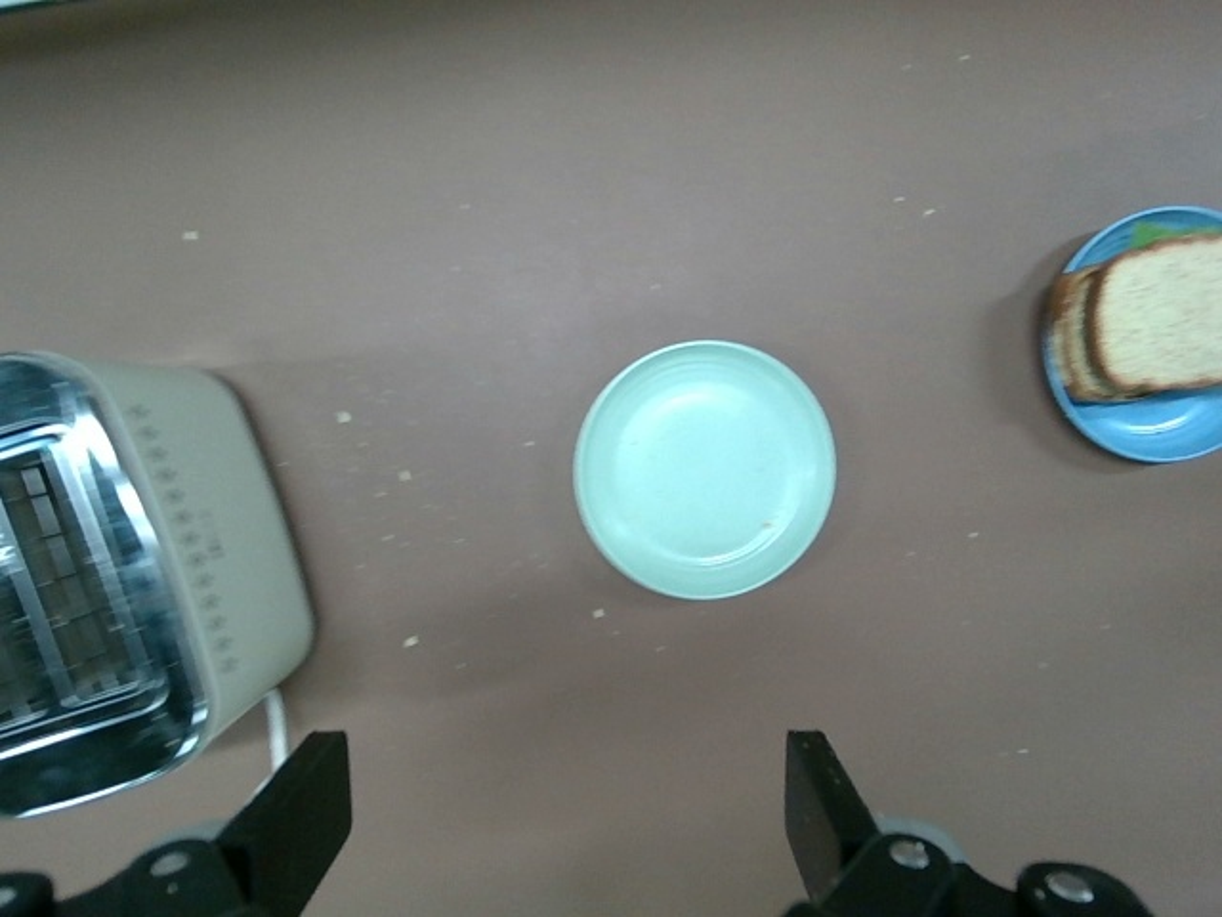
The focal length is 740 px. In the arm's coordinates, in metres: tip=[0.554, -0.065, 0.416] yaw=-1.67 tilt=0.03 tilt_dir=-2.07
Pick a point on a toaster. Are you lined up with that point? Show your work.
Toaster: at (155, 606)
Where the gripper would land: (588, 495)
Gap right in the image ≈ -0.236 m
Gap up in the image ≈ -0.033 m
Image right, in the arm's axes = (cos(yaw), sin(yaw)) = (cos(-1.67), sin(-1.67)) = (-0.099, -0.995)
Image up, in the arm's axes = (-sin(yaw), cos(yaw)) = (0.995, -0.099)
Move = gap right × image right + gap up × image up = -0.236 × (-0.099, -0.995) + (-0.033) × (0.995, -0.099) = (-0.009, 0.238) m
Target = tip + move = (0.554, -0.065) + (-0.009, 0.238) = (0.545, 0.173) m
Distance to move = √((-0.009)² + 0.238²) = 0.238 m
Lined up (within 0.02 m)? 0.238 ≥ 0.02, so no
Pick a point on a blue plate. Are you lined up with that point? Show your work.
Blue plate: at (707, 453)
Where the gripper would land: (588, 495)
Gap right in the image ≈ 0.094 m
Gap up in the image ≈ 0.028 m
Image right, in the arm's axes = (cos(yaw), sin(yaw)) = (cos(-1.67), sin(-1.67)) = (-0.099, -0.995)
Image up, in the arm's axes = (-sin(yaw), cos(yaw)) = (0.995, -0.099)
Move = gap right × image right + gap up × image up = 0.094 × (-0.099, -0.995) + 0.028 × (0.995, -0.099) = (0.019, -0.096) m
Target = tip + move = (0.554, -0.065) + (0.019, -0.096) = (0.573, -0.161) m
Distance to move = √(0.019² + (-0.096)²) = 0.098 m
Lined up (within 0.02 m)? 0.098 ≥ 0.02, so no
